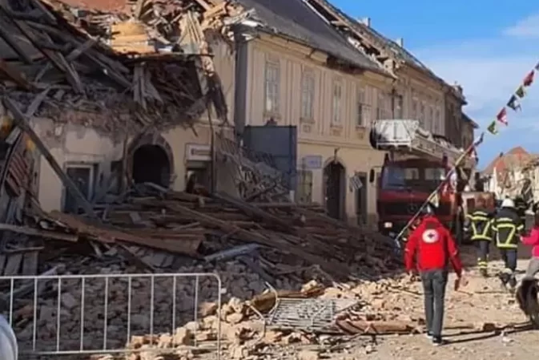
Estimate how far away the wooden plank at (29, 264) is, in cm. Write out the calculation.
Opposite edges: (31, 251), (29, 275)
Actual size ≈ 36.0 cm
Size in the image = √((31 - 29)² + (275 - 251)²) = 24 px
Focal length ≈ 870 px
Depth = focal length · actual size / size in the image = 870 · 36.0 / 24 = 1305.0 cm
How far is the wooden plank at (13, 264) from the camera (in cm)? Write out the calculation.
Opposite edges: (16, 253), (10, 275)
Actual size ≈ 33.2 cm
Size in the image = √((16 - 10)² + (275 - 253)²) = 23 px
Depth = focal length · actual size / size in the image = 870 · 33.2 / 23 = 1255.8 cm
